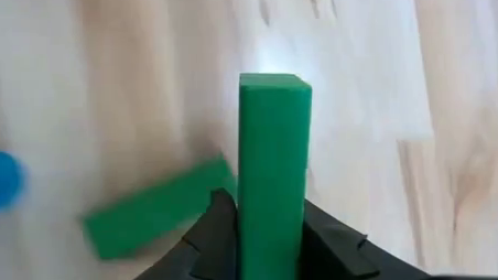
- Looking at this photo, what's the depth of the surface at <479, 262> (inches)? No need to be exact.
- 8 in.
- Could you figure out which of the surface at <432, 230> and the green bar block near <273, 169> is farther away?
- The surface at <432, 230>.
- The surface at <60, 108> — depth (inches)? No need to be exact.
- 7 in.
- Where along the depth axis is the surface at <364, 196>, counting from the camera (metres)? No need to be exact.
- 0.19 m.
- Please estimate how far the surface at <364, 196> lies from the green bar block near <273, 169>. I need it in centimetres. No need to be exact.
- 13 cm.
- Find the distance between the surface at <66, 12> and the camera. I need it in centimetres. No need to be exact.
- 17 cm.
